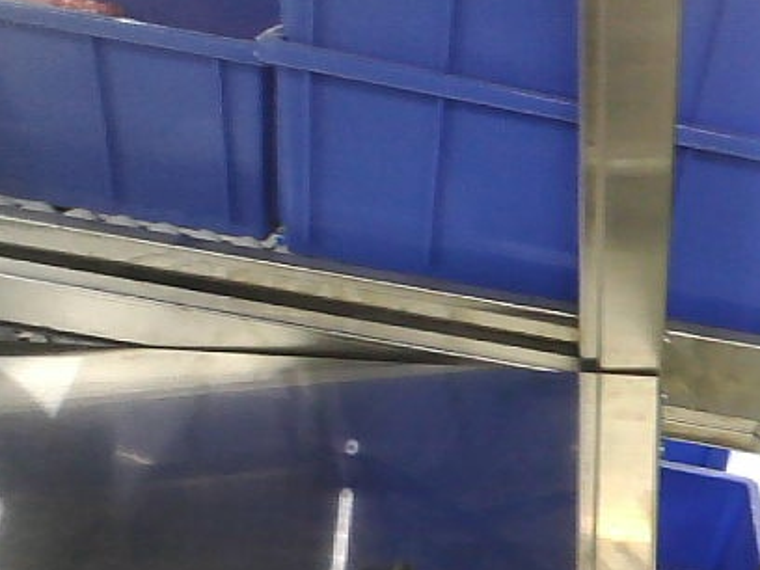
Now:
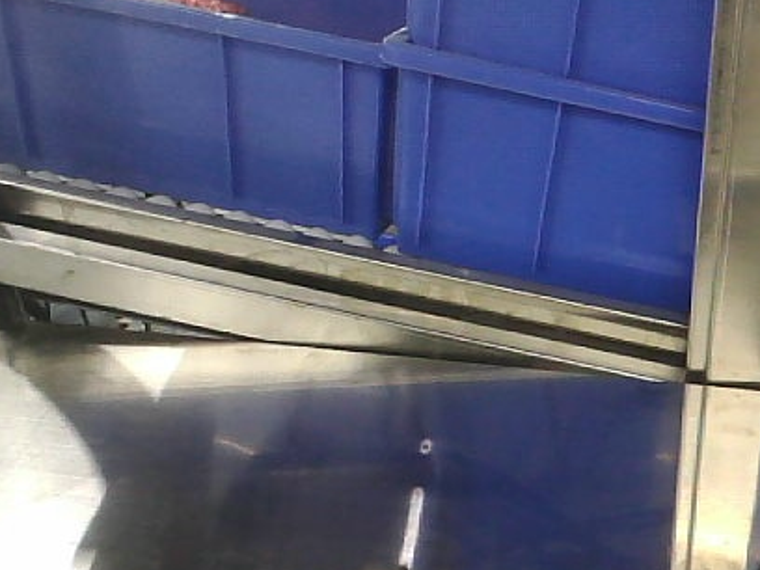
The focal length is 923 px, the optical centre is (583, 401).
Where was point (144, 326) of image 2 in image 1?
[22, 338]
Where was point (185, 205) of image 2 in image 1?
[64, 211]
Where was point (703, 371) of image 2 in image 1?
[596, 359]
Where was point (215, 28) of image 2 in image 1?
[83, 29]
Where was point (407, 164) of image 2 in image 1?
[291, 163]
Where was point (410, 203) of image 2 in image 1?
[297, 203]
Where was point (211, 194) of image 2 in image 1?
[91, 199]
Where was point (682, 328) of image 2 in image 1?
[573, 318]
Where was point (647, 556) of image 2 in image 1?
[536, 541]
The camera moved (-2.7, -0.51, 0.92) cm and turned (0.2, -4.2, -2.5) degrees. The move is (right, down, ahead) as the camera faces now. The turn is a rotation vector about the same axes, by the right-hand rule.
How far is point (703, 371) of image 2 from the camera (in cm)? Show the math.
In image 1: (596, 359)
Lens distortion: small
Corrected for the turn = (596, 359) rotated by (-0.2, 4.2, 2.5) degrees = (666, 364)
Disparity in x = 666 - 703 = -37 px
Pixels from centre = 666 - 583 = 83 px
Depth = (focal length · move right - pixels from centre · move ahead) / disparity = (923 · (-2.7) - 83 · 0.92) / (-37) = (-2492.1 - 76.36) / (-37) = -2568.46 / (-37) = 69.4 cm
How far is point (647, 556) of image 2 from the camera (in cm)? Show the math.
In image 1: (536, 541)
Lens distortion: small
Corrected for the turn = (536, 541) rotated by (-0.2, 4.2, 2.5) degrees = (598, 543)
Disparity in x = 598 - 647 = -49 px
Pixels from centre = 598 - 583 = 15 px
Depth = (focal length · move right - pixels from centre · move ahead) / disparity = (923 · (-2.7) - 15 · 0.92) / (-49) = (-2492.1 - 13.8) / (-49) = -2505.9 / (-49) = 51.1 cm
